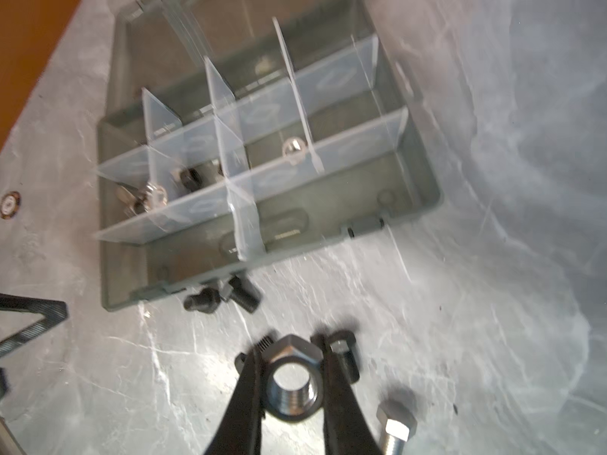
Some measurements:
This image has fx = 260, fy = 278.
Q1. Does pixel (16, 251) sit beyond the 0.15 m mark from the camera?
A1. Yes

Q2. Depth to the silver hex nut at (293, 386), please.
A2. 0.076 m

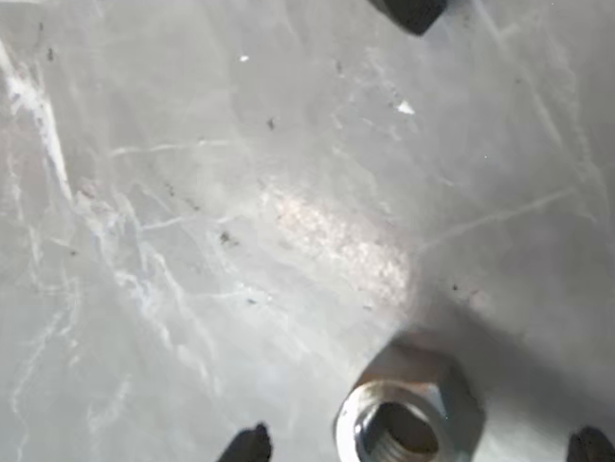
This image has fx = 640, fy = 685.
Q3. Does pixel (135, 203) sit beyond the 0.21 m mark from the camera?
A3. No

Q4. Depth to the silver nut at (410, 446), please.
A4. 0.127 m

